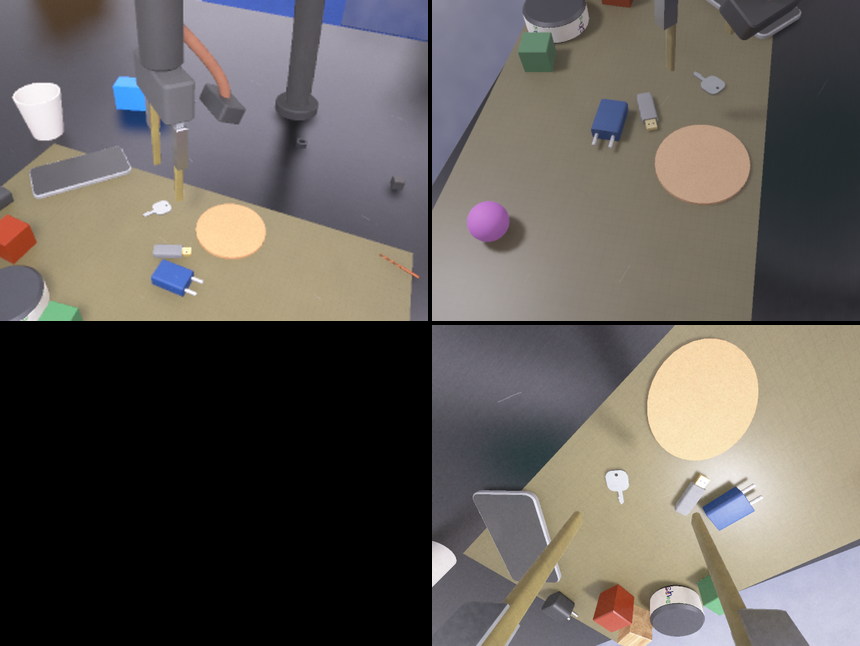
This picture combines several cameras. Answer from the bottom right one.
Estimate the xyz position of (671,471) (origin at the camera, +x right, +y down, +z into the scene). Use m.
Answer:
(0.029, -0.016, 0.188)

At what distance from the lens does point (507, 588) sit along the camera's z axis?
28.5 cm

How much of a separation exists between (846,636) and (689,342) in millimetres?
635

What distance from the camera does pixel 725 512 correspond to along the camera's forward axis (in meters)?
0.187

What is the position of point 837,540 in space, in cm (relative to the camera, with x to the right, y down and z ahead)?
(25.8, 7.4, 22.2)

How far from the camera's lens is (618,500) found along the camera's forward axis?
0.205m

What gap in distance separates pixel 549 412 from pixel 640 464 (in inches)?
4.15

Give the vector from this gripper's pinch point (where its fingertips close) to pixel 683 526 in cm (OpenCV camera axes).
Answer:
(5.7, 3.1, 10.1)

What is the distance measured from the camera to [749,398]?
0.152m

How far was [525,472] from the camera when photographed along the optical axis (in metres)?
0.193

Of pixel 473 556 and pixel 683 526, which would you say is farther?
pixel 473 556

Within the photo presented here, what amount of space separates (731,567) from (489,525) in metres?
0.344

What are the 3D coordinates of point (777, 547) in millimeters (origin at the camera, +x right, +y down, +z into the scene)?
(183, 86, 230)

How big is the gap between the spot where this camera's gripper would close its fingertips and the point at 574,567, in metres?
0.204

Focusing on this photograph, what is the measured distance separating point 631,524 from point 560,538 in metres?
0.133

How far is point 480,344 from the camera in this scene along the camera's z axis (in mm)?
144

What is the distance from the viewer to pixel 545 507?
212 mm

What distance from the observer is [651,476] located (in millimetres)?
191

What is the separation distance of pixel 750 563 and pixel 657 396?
0.859 feet

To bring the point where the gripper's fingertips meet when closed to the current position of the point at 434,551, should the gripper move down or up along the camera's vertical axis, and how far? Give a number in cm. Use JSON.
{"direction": "down", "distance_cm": 7.1}

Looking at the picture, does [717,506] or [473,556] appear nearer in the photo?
[717,506]

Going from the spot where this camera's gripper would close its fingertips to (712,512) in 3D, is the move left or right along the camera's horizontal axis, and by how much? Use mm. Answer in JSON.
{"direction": "right", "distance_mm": 83}

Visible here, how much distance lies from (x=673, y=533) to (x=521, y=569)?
0.235 m

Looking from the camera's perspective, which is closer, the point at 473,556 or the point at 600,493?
the point at 600,493

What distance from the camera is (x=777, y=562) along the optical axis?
242 mm
